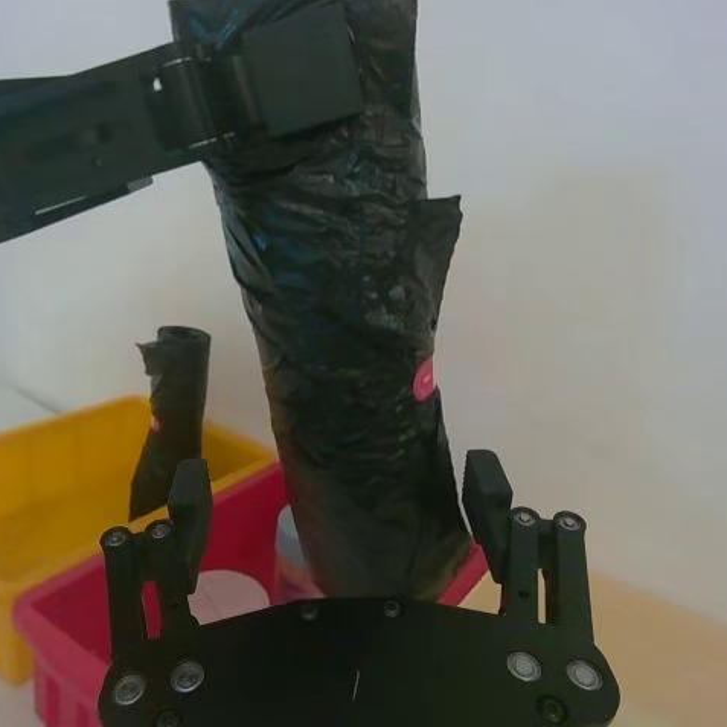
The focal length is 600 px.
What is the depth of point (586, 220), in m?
0.329
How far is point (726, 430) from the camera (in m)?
0.312
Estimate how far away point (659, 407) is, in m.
0.329
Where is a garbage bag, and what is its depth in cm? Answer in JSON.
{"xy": [339, 246], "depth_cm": 11.7}
